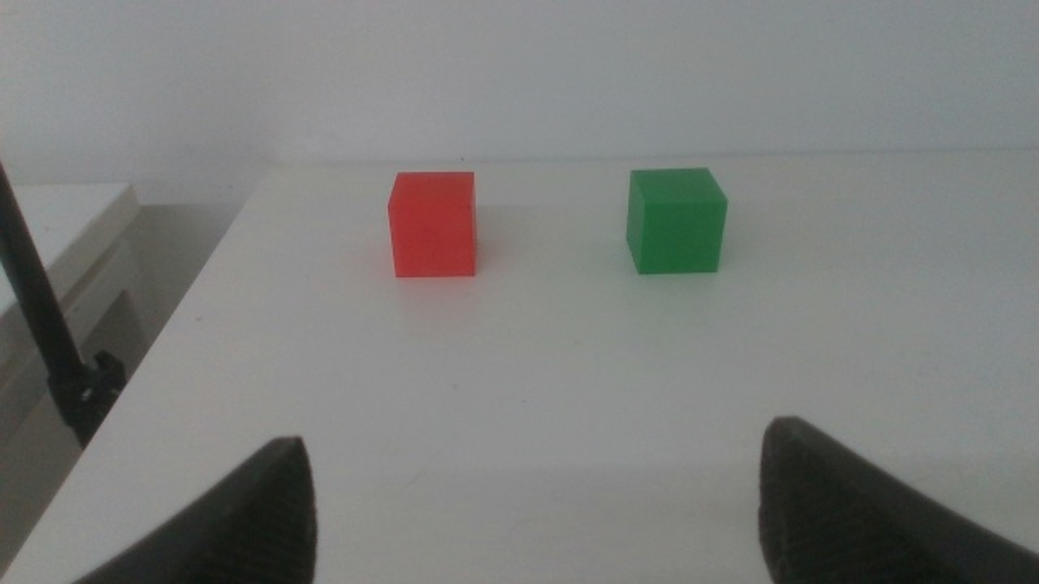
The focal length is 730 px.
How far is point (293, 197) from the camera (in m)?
0.59
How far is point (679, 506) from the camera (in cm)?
30.9
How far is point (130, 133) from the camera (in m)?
0.61
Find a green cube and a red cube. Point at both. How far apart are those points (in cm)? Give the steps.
Green cube: pixel (676, 197), depth: about 44.9 cm
Red cube: pixel (434, 195), depth: about 45.1 cm
Offset across the image: about 14.8 cm
Depth offset = 45.1 - 44.9 = 0.2 cm
Straight-line distance = sqrt(offset across the image^2 + depth offset^2) = sqrt(14.8^2 + 0.2^2) = 14.8 cm
